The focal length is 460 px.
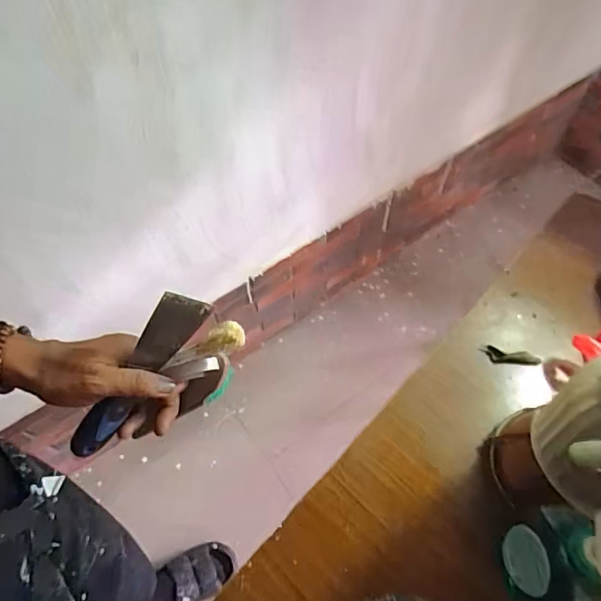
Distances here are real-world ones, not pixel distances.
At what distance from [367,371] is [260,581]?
90.0 cm

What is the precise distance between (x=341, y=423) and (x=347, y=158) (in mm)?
733

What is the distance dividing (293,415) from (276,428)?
6.3 cm

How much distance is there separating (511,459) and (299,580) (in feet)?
0.960

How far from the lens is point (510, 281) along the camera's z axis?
0.744 m

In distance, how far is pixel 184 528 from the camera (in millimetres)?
1220

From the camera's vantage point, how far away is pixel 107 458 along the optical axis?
1.277 m

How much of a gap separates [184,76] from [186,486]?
3.387 ft

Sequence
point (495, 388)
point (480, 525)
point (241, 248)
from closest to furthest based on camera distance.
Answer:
point (480, 525)
point (495, 388)
point (241, 248)

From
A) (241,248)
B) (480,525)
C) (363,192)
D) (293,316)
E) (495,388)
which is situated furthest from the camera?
(293,316)

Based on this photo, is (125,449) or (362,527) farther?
(125,449)

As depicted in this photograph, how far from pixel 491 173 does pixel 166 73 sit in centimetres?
128.4

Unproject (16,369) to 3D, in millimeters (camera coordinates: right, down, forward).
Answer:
(-230, 56, 374)

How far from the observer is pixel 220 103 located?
0.760 metres

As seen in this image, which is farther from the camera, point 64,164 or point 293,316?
point 293,316

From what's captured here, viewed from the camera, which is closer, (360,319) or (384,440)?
(384,440)

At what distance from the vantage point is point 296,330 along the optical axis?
1.473 metres

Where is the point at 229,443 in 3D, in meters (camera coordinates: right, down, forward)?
(-0.203, 0.407, 1.311)

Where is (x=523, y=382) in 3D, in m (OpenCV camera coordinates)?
(0.319, 0.117, 0.660)

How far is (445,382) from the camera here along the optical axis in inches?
25.47

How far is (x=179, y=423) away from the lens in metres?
1.319

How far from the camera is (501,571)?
538mm

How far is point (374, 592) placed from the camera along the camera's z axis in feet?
1.767
